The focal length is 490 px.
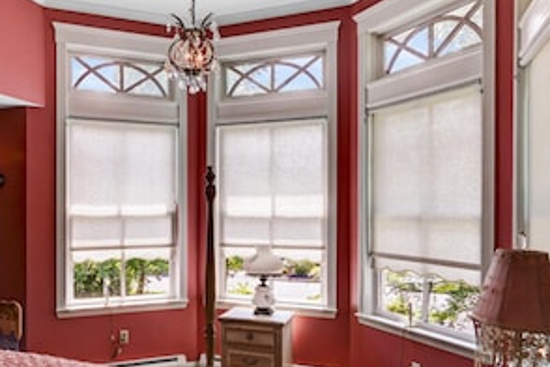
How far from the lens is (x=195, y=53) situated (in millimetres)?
2438

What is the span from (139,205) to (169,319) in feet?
3.38

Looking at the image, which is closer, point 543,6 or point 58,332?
point 543,6

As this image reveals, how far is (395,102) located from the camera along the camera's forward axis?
366 cm

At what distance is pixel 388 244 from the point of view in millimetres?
3701

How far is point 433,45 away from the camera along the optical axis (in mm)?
3608

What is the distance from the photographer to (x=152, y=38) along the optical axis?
4.12 meters

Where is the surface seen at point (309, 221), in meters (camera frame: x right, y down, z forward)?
(0.24, 0.33, 4.04)

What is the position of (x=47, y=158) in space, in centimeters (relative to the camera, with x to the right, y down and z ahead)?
(-183, -20, 365)

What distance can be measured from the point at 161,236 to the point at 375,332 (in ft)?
6.14

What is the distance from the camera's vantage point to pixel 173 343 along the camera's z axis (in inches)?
160

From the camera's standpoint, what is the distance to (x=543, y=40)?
235 centimetres

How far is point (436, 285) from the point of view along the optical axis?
3.46 m

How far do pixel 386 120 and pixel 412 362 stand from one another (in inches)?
67.5

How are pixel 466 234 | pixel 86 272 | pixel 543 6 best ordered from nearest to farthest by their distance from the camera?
pixel 543 6 → pixel 466 234 → pixel 86 272

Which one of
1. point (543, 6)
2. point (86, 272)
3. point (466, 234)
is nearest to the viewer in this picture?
point (543, 6)

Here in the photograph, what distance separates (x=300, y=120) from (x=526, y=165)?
6.01ft

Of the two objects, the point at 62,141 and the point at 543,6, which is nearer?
the point at 543,6

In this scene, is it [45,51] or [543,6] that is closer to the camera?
[543,6]

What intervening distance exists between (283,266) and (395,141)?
1.24 metres

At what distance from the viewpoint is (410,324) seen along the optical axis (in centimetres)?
354

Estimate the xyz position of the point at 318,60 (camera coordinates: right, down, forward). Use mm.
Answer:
(314, -996, 4208)

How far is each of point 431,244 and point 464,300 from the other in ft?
1.32
